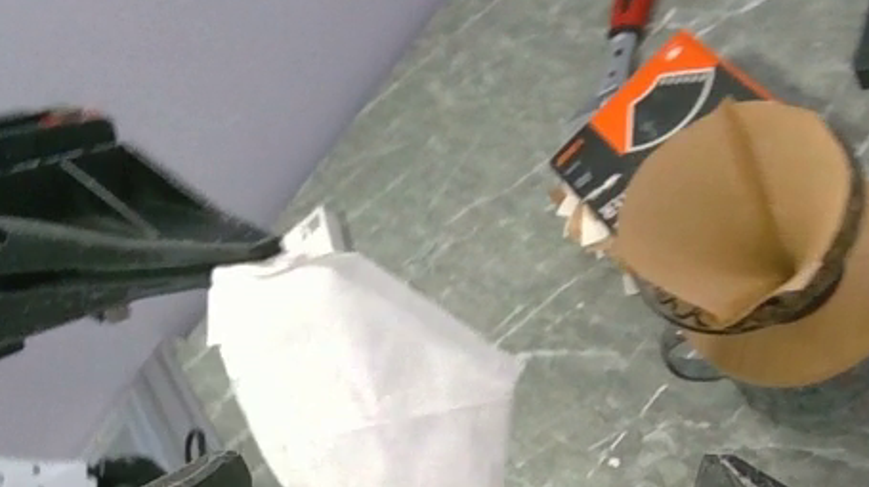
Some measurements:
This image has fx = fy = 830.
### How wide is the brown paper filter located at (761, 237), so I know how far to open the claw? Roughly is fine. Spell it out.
Ninety-eight millimetres

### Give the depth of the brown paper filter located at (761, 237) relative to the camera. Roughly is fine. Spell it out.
Four hundred seventeen millimetres

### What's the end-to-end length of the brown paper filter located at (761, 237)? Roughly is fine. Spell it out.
One hundred thirty-eight millimetres

